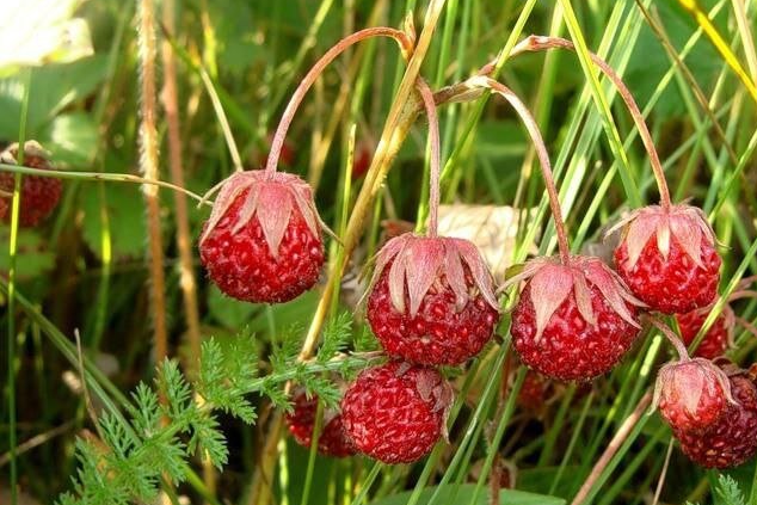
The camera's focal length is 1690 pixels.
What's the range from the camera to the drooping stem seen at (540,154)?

0.184 meters

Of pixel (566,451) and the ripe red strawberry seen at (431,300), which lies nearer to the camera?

the ripe red strawberry seen at (431,300)

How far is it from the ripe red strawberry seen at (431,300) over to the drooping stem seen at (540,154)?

0.020 meters

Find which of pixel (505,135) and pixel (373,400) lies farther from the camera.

pixel (505,135)

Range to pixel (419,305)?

0.181 meters

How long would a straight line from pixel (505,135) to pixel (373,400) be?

0.127 meters

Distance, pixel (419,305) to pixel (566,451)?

0.068 meters

